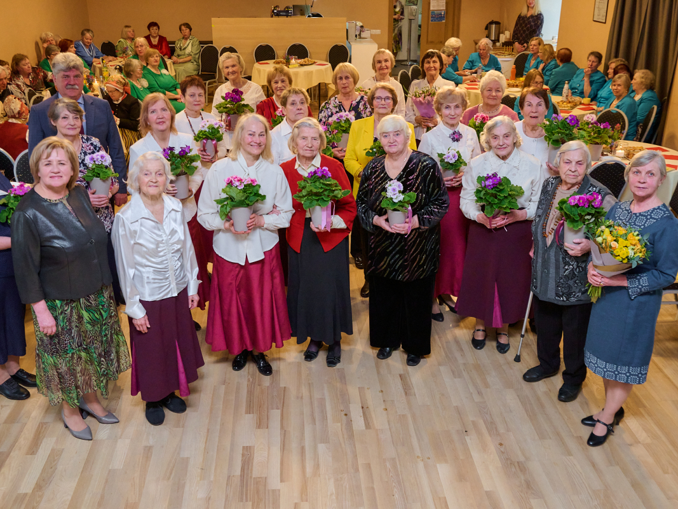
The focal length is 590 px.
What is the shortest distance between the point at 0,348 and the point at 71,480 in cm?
104

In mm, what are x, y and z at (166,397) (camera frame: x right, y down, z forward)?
(-1075, 890, 3634)

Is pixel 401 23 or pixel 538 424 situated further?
pixel 401 23

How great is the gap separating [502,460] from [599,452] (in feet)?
1.82

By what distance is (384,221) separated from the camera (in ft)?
11.9

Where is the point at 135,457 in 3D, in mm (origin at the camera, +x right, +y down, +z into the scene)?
(-1139, 1133, 3257)

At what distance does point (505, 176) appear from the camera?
12.3 feet

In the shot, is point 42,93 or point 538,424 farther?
point 42,93

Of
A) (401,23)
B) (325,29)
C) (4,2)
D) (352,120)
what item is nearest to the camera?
(352,120)

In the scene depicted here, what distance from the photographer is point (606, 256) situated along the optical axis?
2992 millimetres

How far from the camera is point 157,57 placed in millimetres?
8461

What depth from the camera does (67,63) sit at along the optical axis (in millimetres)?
4122

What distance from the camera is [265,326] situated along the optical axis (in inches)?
153

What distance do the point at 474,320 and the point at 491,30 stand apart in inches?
472

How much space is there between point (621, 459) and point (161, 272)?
2.72 metres

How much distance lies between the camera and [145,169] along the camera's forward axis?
10.00 ft

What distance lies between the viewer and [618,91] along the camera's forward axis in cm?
695

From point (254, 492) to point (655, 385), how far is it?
8.79 feet

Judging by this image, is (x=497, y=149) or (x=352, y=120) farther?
(x=352, y=120)

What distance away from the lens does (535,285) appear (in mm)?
3638

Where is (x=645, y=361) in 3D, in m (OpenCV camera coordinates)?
(1.64, 0.57, 3.16)

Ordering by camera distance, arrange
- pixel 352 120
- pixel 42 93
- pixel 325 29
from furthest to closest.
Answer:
pixel 325 29, pixel 42 93, pixel 352 120

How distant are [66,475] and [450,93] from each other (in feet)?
11.3
